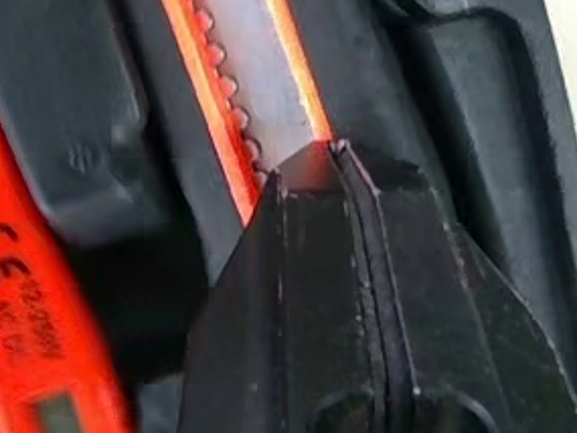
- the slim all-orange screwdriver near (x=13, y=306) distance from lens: 4 in
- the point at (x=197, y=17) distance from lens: 4 in
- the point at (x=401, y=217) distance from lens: 3 in
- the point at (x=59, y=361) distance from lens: 4 in
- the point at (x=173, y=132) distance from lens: 4 in
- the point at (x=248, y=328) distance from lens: 3 in
